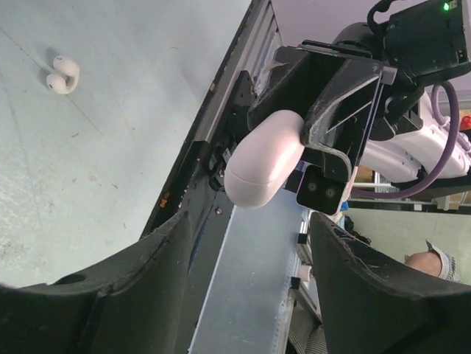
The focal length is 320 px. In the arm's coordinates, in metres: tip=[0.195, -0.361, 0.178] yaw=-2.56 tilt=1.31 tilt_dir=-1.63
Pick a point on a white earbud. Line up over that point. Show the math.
White earbud: at (62, 84)
Spot straight below the gripper: (26, 204)
Gap right in the picture ≈ 0.022 m
Gap up in the picture ≈ 0.088 m
Picture right, in the arm's axes = (cos(yaw), sin(yaw)) = (cos(-2.56), sin(-2.56)) = (-0.836, -0.549)
Picture up, in the arm's axes = (-sin(yaw), cos(yaw)) = (0.549, -0.836)
Move = gap right · picture right + gap up · picture up = 0.022 · (-0.836, -0.549) + 0.088 · (0.549, -0.836) = (0.030, -0.086) m
Target = tip + move = (0.195, -0.361) + (0.030, -0.086) = (0.225, -0.447) m
Length of the move = √(0.030² + (-0.086)²) = 0.091 m
Lined up to begin with (within 0.02 m)? 0.091 ≥ 0.02, so no
